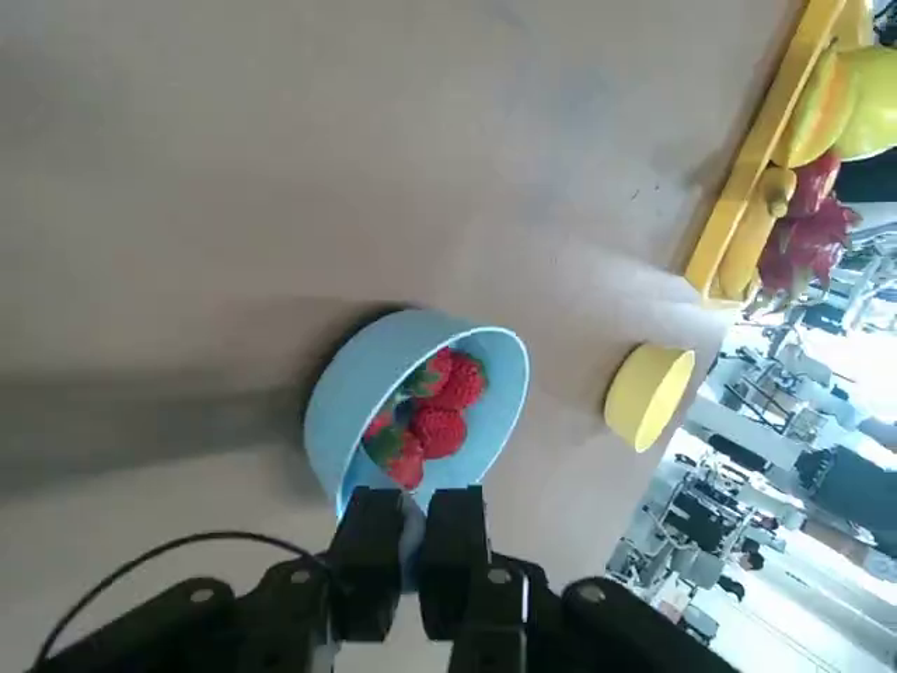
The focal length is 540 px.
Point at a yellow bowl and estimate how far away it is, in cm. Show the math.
Pixel: (649, 384)
Edges: (622, 438), (668, 347)
Apparent span = √((668 - 622)² + (438 - 347)²) = 102 px
True span ≈ 10.1 cm
Distance from the camera = focal length × true span / apparent span = 540 × 10.1 / 102 = 53.5 cm
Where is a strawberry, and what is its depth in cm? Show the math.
Pixel: (440, 428)
Edges: (419, 439), (462, 418)
Apparent span = √((462 - 419)² + (439 - 418)²) = 48 px
True span ≈ 2.5 cm
Distance from the camera = focal length × true span / apparent span = 540 × 2.5 / 48 = 28.1 cm
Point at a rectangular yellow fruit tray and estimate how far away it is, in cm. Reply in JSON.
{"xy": [810, 38], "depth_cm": 48.6}
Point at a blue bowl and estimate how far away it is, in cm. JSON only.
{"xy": [369, 368], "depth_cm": 21.6}
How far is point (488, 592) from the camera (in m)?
0.099
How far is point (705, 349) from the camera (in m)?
0.811
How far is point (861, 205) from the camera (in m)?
0.968
